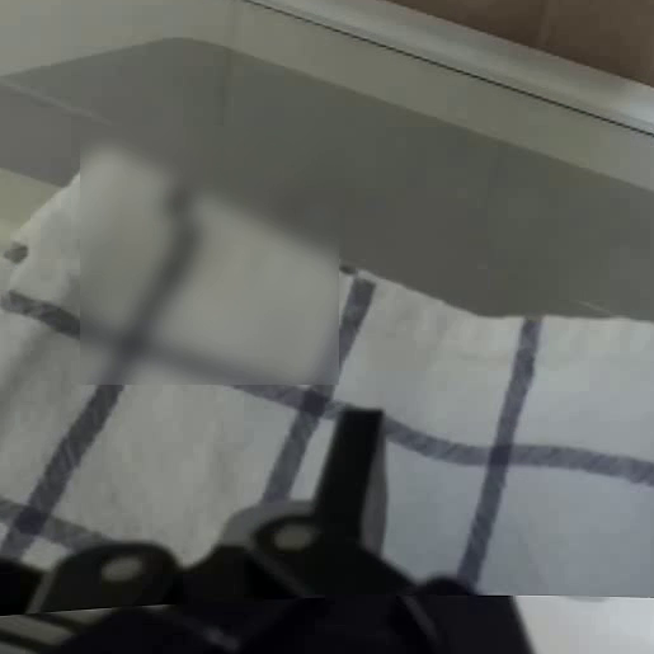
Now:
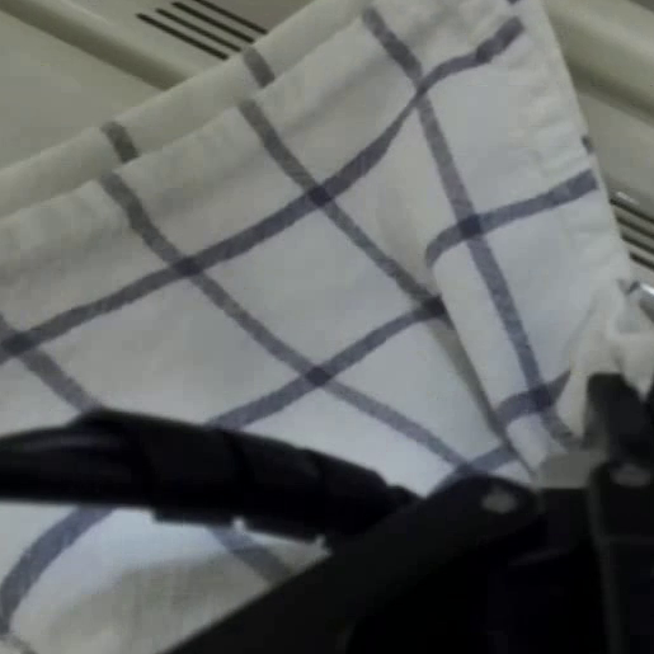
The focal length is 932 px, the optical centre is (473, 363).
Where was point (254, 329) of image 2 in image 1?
out of view
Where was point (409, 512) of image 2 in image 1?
on the gripper
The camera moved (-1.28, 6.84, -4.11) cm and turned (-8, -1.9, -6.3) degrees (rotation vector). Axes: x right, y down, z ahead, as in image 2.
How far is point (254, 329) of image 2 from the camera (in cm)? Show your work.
Same point in image 1: out of view, so can't triangulate
Depth by eye ≈ 18.4 cm
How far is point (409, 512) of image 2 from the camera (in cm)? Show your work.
Same point in image 1: it moves with the camera, so can't triangulate
Depth by eye ≈ 12.0 cm
